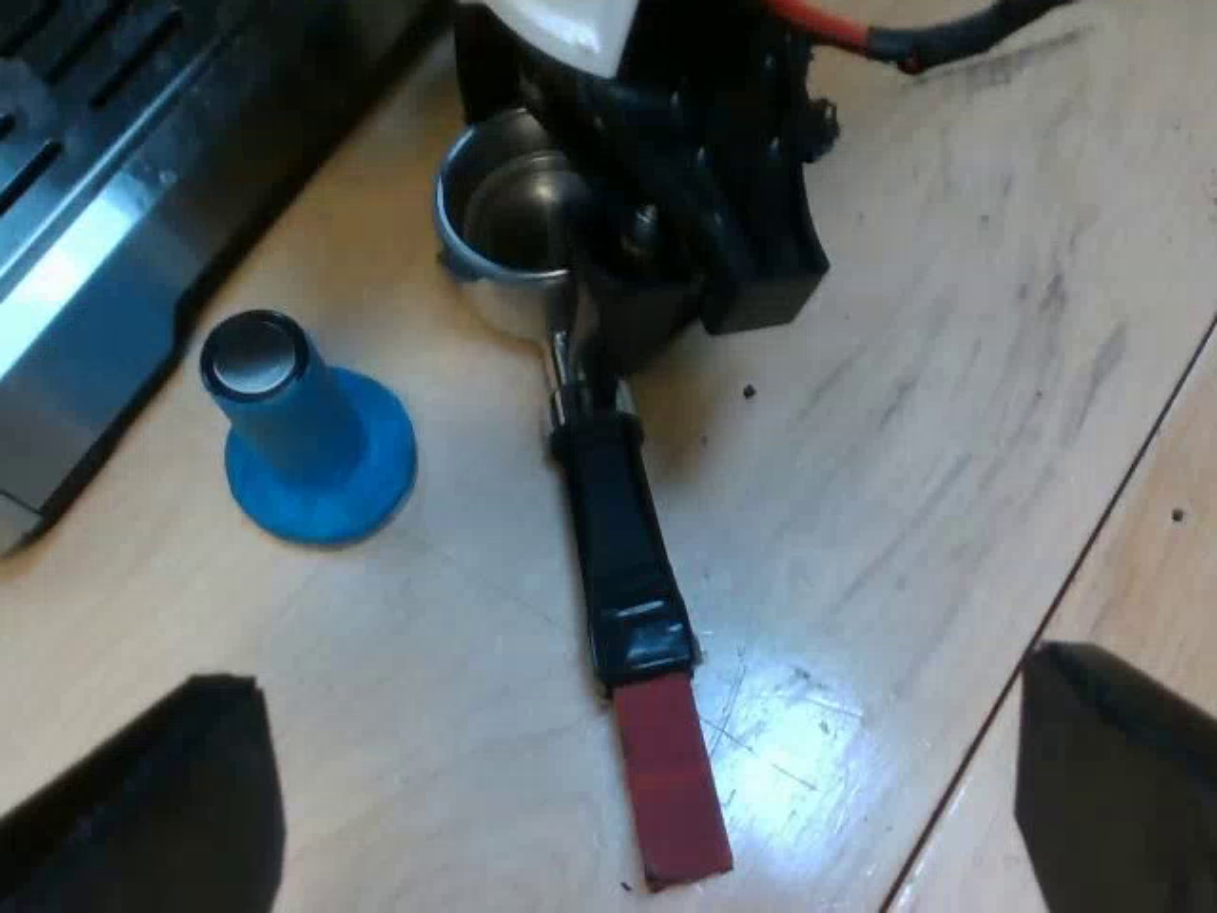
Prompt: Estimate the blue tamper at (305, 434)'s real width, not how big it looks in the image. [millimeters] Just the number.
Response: 47

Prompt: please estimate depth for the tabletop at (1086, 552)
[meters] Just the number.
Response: 0.31

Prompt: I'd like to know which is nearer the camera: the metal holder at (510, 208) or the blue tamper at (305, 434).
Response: blue tamper

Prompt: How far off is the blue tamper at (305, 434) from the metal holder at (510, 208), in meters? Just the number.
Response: 0.10

